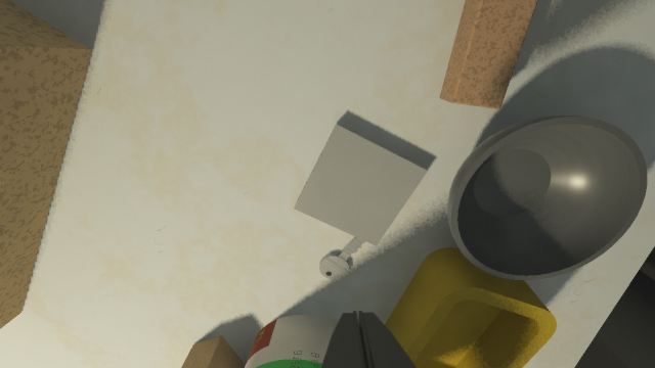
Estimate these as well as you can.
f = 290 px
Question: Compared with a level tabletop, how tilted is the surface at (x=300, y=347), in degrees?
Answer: 87 deg.

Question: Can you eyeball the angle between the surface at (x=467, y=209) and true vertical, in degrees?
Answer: 50 deg.

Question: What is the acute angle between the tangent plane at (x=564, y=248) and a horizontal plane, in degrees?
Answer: 71 deg.

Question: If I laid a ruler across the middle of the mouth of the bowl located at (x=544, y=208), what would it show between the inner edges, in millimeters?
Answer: 83mm.

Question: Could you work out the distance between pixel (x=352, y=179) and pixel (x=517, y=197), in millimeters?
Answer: 100mm.

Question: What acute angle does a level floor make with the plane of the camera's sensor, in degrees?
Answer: 23 deg.

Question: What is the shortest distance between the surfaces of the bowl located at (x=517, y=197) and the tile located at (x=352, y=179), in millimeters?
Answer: 15mm.

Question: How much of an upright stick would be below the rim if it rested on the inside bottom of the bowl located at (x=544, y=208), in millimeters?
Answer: 30mm.

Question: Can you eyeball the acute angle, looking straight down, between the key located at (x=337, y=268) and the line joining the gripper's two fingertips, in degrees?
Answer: 61 deg.

